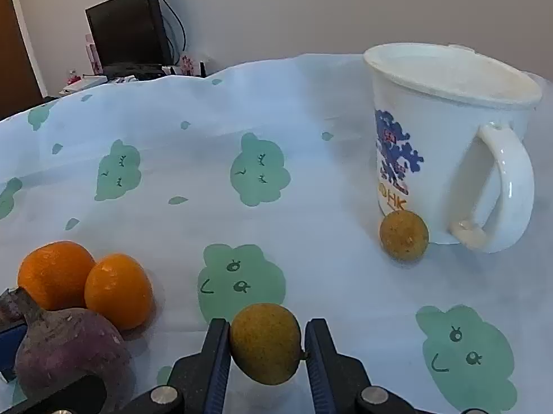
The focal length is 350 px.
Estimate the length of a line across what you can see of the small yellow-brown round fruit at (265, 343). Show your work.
Real size ≈ 2.9 cm
Edges: (259, 302), (272, 385)
Size in the image = √((272 − 259)² + (385 − 302)²) = 84 px
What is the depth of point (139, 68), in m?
1.65
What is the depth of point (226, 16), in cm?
127.4
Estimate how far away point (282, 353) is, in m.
0.11
